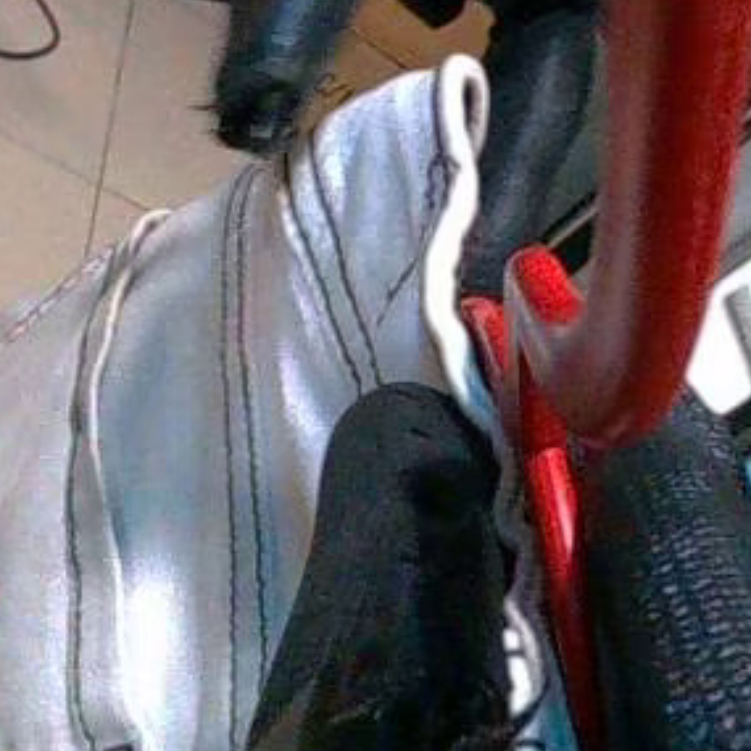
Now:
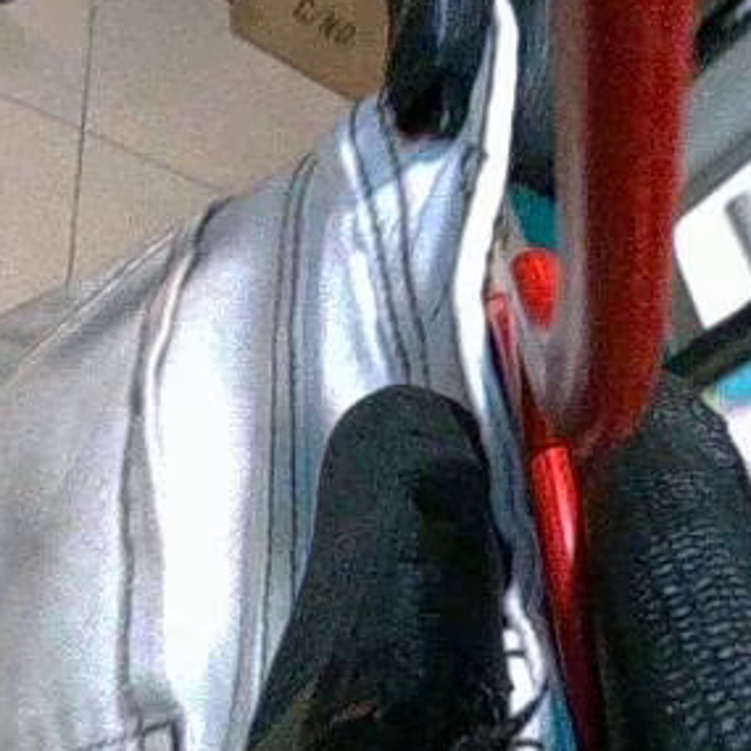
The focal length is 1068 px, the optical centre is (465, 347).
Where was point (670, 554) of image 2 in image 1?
on the gripper
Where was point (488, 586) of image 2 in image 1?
on the gripper
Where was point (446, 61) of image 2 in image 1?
moved
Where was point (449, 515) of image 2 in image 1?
on the gripper
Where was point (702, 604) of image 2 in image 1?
on the gripper
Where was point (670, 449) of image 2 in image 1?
on the gripper
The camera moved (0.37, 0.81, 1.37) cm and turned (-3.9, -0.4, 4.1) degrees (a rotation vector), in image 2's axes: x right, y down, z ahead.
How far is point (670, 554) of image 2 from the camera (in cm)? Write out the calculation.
Same point in image 1: it moves with the camera, so can't triangulate
Depth ≈ 6.5 cm
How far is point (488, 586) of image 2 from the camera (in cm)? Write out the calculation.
Same point in image 1: it moves with the camera, so can't triangulate
Depth ≈ 7.0 cm
